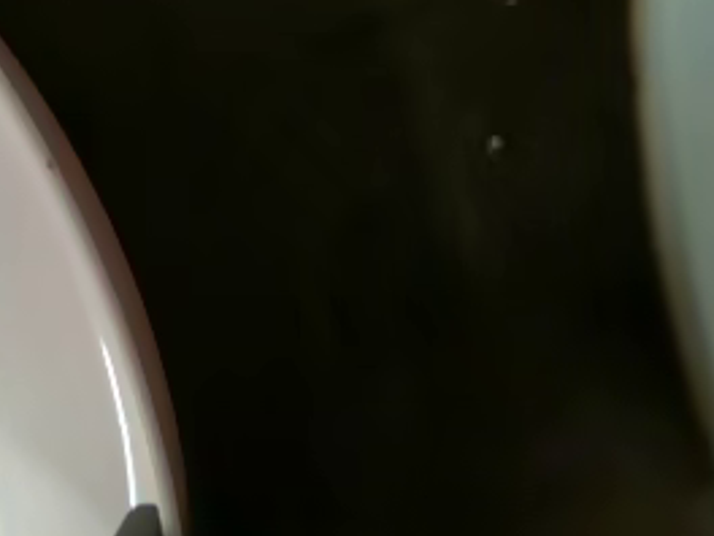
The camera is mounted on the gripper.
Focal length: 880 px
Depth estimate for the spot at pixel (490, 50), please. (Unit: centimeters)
It's roughly 8.4 centimeters from the lens.
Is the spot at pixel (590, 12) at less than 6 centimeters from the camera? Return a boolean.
false
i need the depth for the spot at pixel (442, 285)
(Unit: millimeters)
Estimated at 89 millimeters.
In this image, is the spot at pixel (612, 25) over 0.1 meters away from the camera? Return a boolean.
false
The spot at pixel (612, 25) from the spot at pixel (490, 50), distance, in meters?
About 0.010 meters, straight-line.
